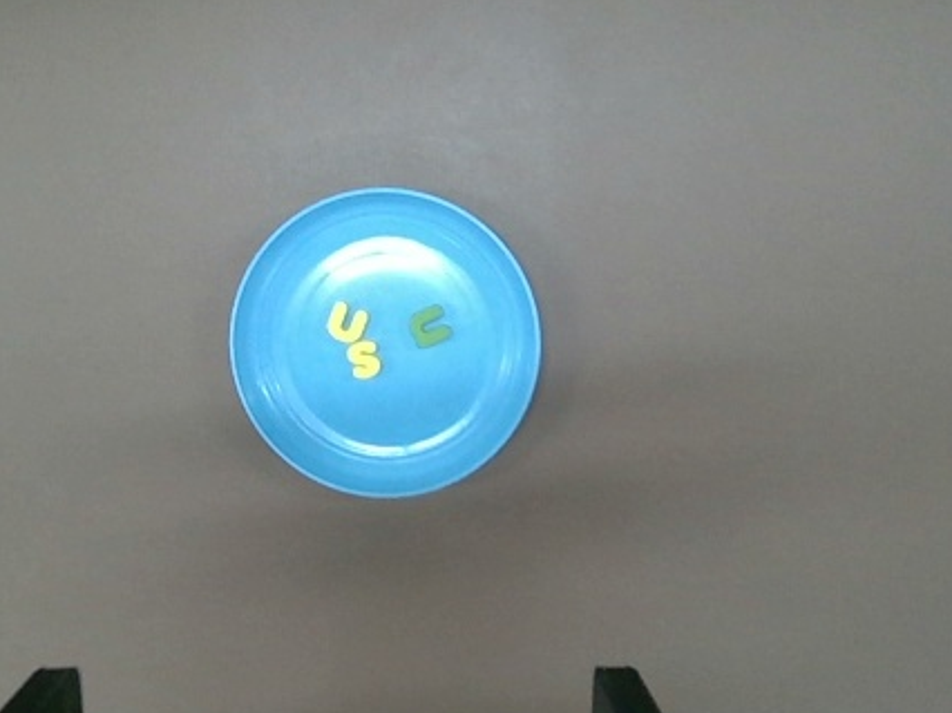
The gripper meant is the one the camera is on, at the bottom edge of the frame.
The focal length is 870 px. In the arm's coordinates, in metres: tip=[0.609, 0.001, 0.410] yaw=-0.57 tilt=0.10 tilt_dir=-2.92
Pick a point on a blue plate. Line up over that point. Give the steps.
Blue plate: at (385, 338)
Going straight down, the gripper lands at: (423, 356)
Gap right in the image ≈ -0.024 m
Gap up in the image ≈ 0.012 m
Image right, in the arm's axes = (cos(yaw), sin(yaw)) = (cos(-0.57), sin(-0.57)) = (0.842, -0.540)
Image up, in the arm's axes = (-sin(yaw), cos(yaw)) = (0.540, 0.842)
Move = gap right × image right + gap up × image up = -0.024 × (0.842, -0.540) + 0.012 × (0.540, 0.842) = (-0.014, 0.023) m
Target = tip + move = (0.609, 0.001) + (-0.014, 0.023) = (0.595, 0.024) m
Length of the move = √((-0.014)² + 0.023²) = 0.027 m
Lined up already (within 0.02 m)? 0.027 ≥ 0.02, so no
